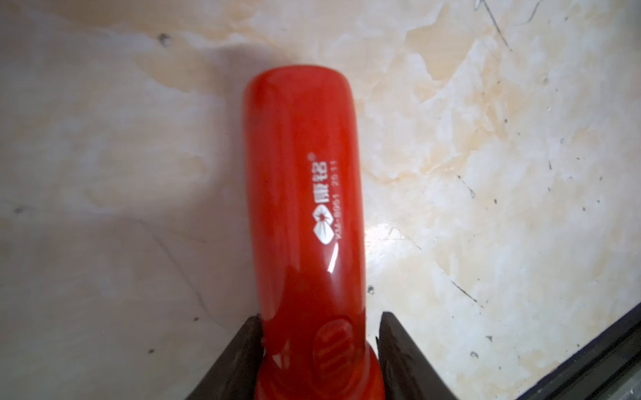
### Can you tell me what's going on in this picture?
A glossy red object that looks like a flashlight is on a pale, marbled surface, with the dark tips of a gripper on either side of its lower end.

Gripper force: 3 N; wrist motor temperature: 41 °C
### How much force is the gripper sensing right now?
3 N

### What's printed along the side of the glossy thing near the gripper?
It has a pale logo with Chinese characters and smaller lettering beside it.

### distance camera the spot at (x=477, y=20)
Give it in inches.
4.5 inches

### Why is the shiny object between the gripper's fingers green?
It's red, not green.

